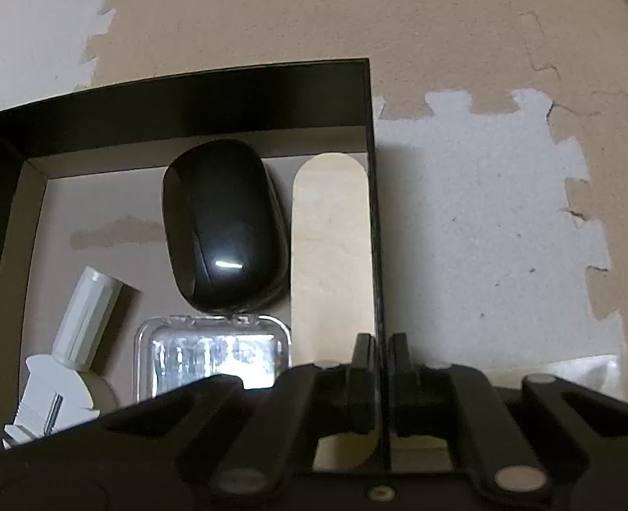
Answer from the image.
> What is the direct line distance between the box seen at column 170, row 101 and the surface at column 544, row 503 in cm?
19.6
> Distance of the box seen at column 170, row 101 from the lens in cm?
19.2
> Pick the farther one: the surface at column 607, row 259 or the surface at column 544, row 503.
surface at column 607, row 259
